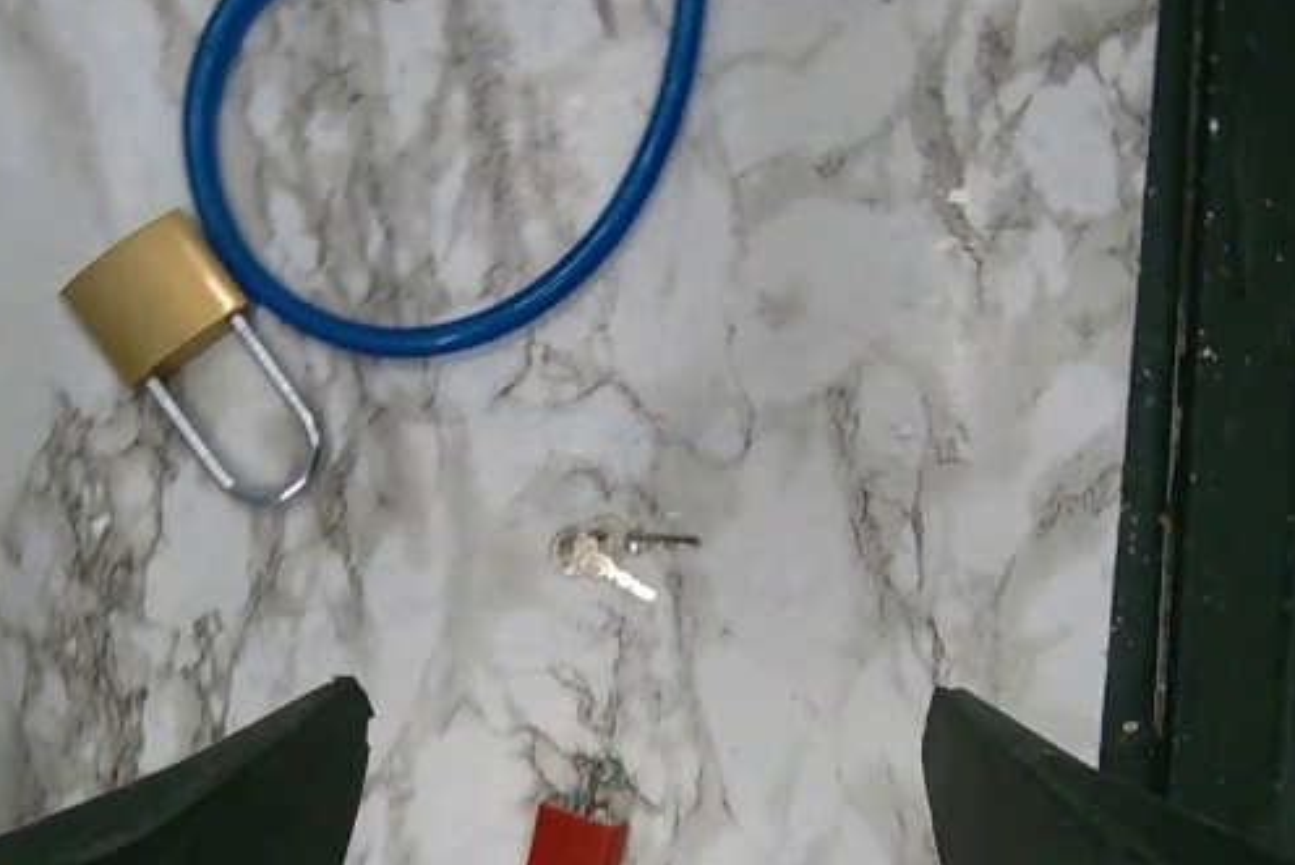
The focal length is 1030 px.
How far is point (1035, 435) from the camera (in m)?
0.399
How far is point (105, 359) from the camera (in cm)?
39.9
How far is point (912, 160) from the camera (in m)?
0.397
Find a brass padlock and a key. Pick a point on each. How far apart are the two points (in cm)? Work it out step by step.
Brass padlock: pixel (155, 299), depth ≈ 38.3 cm
Key: pixel (580, 555), depth ≈ 39.9 cm
Difference in the image plane ≈ 18.6 cm
Depth difference = 39.9 - 38.3 = 1.6 cm
Distance = √(difference in the image plane² + depth difference²) = √(18.6² + 1.6²) = 18.7 cm
